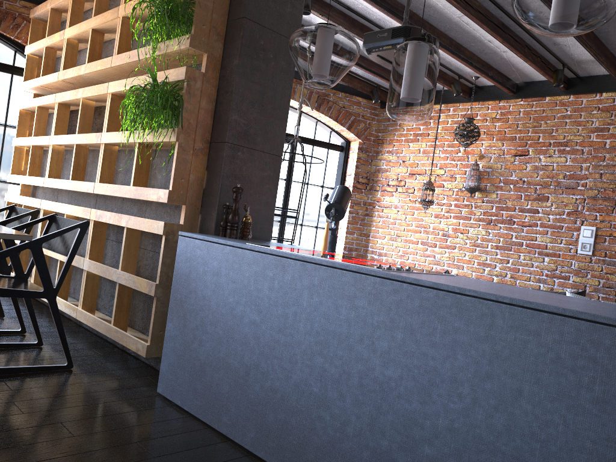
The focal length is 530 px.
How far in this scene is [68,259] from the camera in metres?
2.84

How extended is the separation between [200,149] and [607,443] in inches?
90.5

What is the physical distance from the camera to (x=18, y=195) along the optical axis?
14.9 feet

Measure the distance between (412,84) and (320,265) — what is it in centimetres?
83

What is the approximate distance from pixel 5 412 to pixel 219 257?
1.10 metres

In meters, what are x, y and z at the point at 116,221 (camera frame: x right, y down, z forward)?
(-1.15, -0.08, 3.20)

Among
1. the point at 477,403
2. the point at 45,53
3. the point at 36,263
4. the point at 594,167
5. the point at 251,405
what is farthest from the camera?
the point at 594,167

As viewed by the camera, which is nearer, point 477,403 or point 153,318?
point 477,403

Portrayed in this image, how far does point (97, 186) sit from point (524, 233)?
4.00 m

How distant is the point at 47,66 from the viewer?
4483mm

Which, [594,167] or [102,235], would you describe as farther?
[594,167]

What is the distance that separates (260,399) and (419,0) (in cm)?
315

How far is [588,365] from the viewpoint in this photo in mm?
1326

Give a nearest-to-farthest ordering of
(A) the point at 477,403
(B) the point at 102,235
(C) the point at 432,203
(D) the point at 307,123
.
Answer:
1. (A) the point at 477,403
2. (B) the point at 102,235
3. (C) the point at 432,203
4. (D) the point at 307,123

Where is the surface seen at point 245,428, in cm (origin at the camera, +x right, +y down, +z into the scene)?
(-26, 80, 221)

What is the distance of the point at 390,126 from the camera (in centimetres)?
661

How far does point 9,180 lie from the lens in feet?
15.6

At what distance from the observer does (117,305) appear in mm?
3154

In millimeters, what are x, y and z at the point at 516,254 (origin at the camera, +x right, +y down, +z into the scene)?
(2091, 204, 5352)

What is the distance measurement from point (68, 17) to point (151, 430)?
11.0ft

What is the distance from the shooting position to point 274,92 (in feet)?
9.96

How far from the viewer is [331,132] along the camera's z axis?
6.77 metres

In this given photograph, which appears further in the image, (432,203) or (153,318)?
(432,203)
